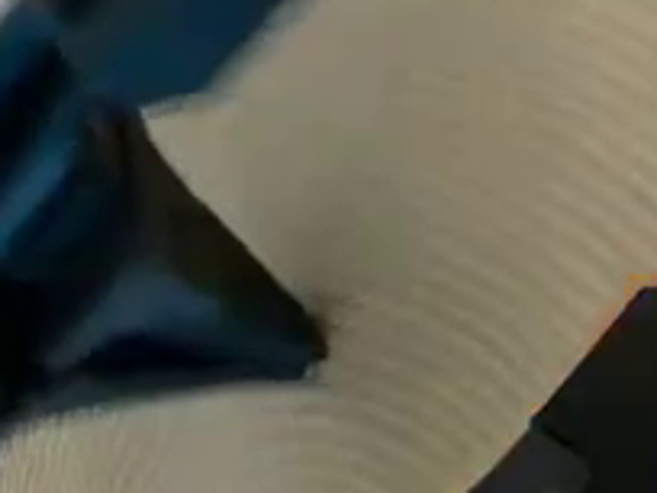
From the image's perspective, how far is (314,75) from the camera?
0.250m

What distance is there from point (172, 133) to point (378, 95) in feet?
0.247

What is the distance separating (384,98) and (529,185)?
0.045m

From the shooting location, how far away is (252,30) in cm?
14.9

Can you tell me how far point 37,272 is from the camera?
190 mm

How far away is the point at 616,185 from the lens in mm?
187

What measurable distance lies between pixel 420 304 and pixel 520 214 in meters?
0.032

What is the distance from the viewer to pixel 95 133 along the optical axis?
17.7 centimetres

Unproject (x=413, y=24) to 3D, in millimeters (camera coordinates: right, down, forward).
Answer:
(19, -48, 226)

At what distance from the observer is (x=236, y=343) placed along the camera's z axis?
22.4 centimetres

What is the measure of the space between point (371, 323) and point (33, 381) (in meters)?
0.069

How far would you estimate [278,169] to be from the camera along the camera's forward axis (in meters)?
0.258

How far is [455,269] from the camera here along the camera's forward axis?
8.53 inches

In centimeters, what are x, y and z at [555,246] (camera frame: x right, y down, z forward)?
(4.4, 0.0, 19.8)

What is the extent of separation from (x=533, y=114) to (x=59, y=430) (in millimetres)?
183

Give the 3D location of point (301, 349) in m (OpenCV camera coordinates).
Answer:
(-0.005, 0.022, 0.237)

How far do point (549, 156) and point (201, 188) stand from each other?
10.9cm

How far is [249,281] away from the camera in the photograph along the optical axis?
0.220 metres
